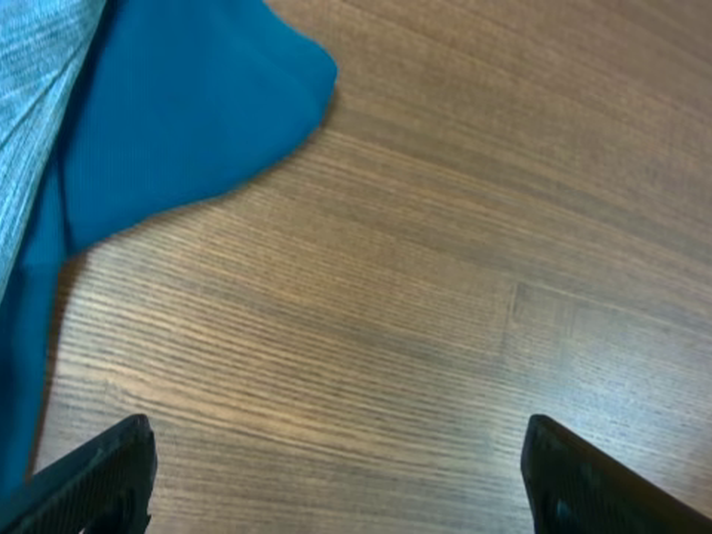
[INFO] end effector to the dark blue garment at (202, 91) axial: 13 cm
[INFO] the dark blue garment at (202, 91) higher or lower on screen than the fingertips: higher
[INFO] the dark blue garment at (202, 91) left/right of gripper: left
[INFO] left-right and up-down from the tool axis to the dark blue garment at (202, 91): 6 cm left, 5 cm up
